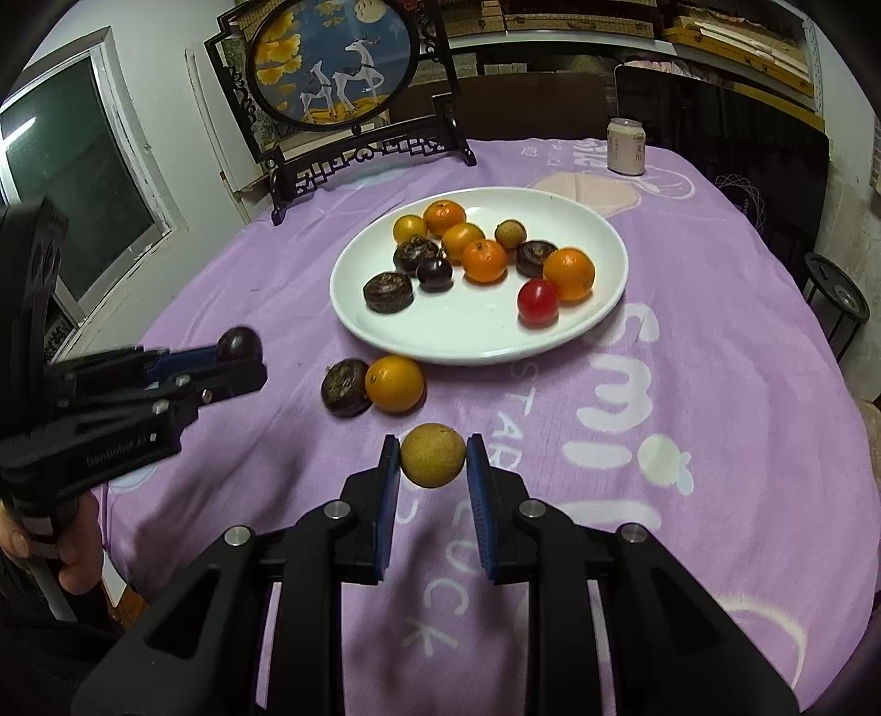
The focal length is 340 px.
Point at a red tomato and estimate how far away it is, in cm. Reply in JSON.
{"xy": [537, 299], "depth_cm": 22.1}
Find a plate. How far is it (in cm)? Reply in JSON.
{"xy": [469, 324], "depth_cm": 25.3}
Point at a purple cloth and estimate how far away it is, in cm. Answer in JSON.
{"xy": [702, 416], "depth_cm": 16.3}
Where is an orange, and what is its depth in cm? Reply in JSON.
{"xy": [570, 269], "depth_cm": 22.2}
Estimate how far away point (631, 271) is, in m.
0.260
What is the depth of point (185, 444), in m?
0.234
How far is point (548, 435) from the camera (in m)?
0.188
